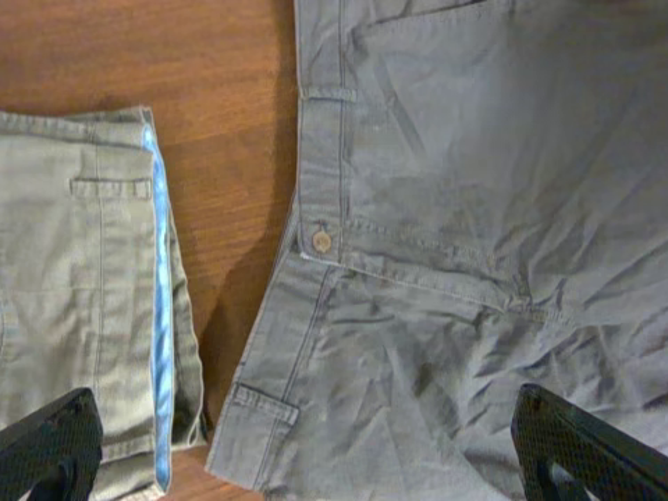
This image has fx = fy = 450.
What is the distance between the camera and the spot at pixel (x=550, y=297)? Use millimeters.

The z-distance from the camera to the spot at pixel (x=550, y=297) is 380 mm.

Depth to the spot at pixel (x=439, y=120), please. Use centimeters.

From where the picture was taken, the spot at pixel (x=439, y=120) is about 38.3 cm away.

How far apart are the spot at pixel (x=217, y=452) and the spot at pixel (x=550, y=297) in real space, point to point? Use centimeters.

The straight-line distance between the spot at pixel (x=217, y=452) and the spot at pixel (x=550, y=297) is 28.9 cm.

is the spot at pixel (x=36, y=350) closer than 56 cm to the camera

yes

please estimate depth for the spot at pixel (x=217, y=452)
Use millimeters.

From the lens, the spot at pixel (x=217, y=452) is about 319 mm away.

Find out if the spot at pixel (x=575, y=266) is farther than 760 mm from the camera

no

